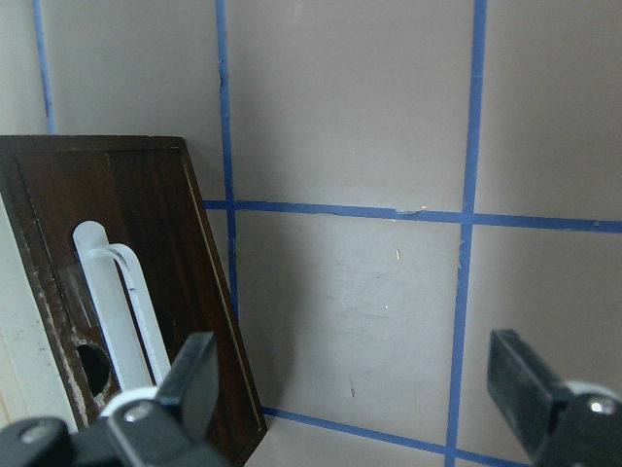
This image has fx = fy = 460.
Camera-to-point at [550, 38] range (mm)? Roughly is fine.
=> 353 mm.
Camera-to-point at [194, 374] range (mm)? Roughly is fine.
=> 120 mm.
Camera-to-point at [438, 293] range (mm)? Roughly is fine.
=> 425 mm.
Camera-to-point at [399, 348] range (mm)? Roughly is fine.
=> 449 mm.
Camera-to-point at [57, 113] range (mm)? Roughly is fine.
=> 530 mm.
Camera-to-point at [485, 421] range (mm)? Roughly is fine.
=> 435 mm.
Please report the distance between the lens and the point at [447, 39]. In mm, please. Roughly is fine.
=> 377 mm.
